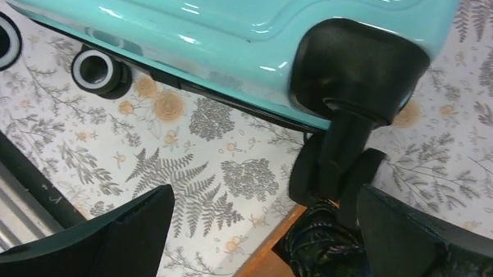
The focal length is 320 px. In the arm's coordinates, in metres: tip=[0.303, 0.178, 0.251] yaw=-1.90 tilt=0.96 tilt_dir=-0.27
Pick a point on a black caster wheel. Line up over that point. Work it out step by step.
Black caster wheel: pixel (303, 184)
Where the gripper would land: (284, 182)
Gap right in the image ≈ 0.020 m
Gap up in the image ≈ 0.001 m
Image right, in the arm's axes = (cos(yaw), sin(yaw)) = (cos(-1.90), sin(-1.90)) = (-0.323, -0.946)
Image up, in the arm's axes = (-sin(yaw), cos(yaw)) = (0.946, -0.323)
Move = gap right × image right + gap up × image up = 0.020 × (-0.323, -0.946) + 0.001 × (0.946, -0.323) = (-0.006, -0.019) m
New position = tip + move = (0.303, 0.178) + (-0.006, -0.019) = (0.297, 0.159) m
Distance to move = √((-0.006)² + (-0.019)²) = 0.01992 m
Lined up before moving (within 0.02 m)? 0.01992 < 0.02, so yes
